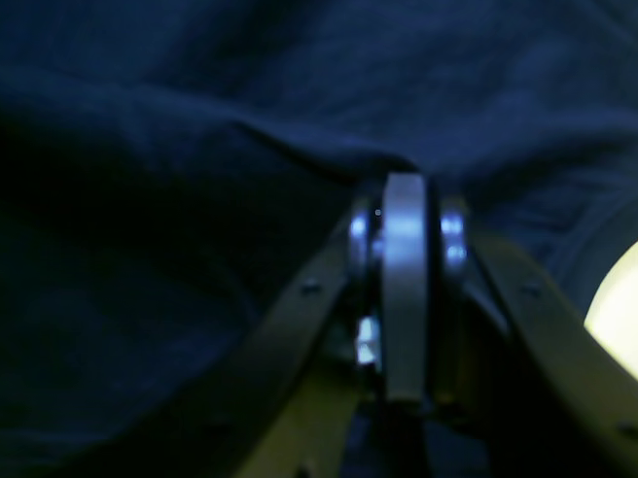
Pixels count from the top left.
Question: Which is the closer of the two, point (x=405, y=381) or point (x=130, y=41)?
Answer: Point (x=405, y=381)

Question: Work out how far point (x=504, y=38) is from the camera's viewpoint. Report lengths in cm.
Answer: 23 centimeters

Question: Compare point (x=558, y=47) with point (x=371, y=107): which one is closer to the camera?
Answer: Point (x=371, y=107)

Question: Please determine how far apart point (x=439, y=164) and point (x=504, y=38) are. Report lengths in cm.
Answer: 8 centimeters

